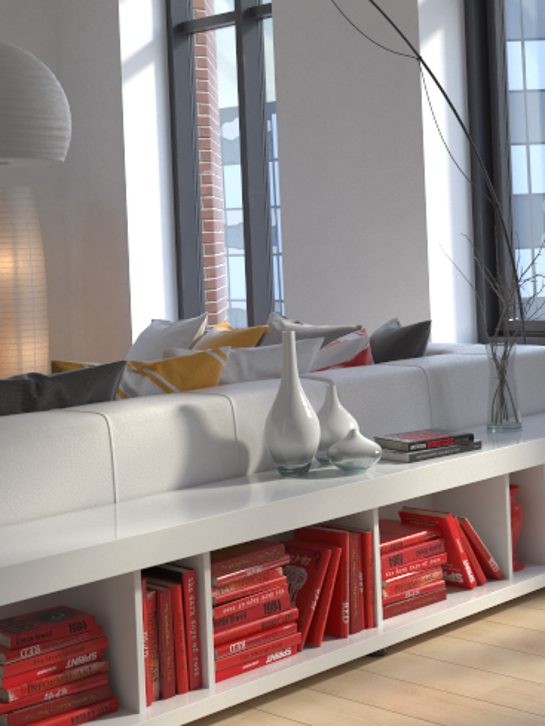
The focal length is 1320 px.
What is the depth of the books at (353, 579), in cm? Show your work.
Edge pixels: (325, 524), (358, 632)
Physical size ≈ 31.1 cm
Size in pixels = √((358 − 325)² + (632 − 524)²) = 113 px
Distance from the camera = focal length × physical size ÷ size in pixels = 1320 × 31.1 ÷ 113 = 363.3 cm
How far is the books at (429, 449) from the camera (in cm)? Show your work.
Edge pixels: (381, 452), (481, 441)
Physical size ≈ 30.1 cm
Size in pixels = √((481 − 381)² + (452 − 441)²) = 101 px
Distance from the camera = focal length × physical size ÷ size in pixels = 1320 × 30.1 ÷ 101 = 393.4 cm
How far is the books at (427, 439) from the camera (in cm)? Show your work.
Edge pixels: (378, 444), (474, 436)
Physical size ≈ 28.5 cm
Size in pixels = √((474 − 378)² + (444 − 436)²) = 96 px
Distance from the camera = focal length × physical size ÷ size in pixels = 1320 × 28.5 ÷ 96 = 391.9 cm
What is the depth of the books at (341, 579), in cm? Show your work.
Edge pixels: (319, 525), (334, 638)
Physical size ≈ 31.0 cm
Size in pixels = √((334 − 319)² + (638 − 525)²) = 114 px
Distance from the camera = focal length × physical size ÷ size in pixels = 1320 × 31.0 ÷ 114 = 358.9 cm
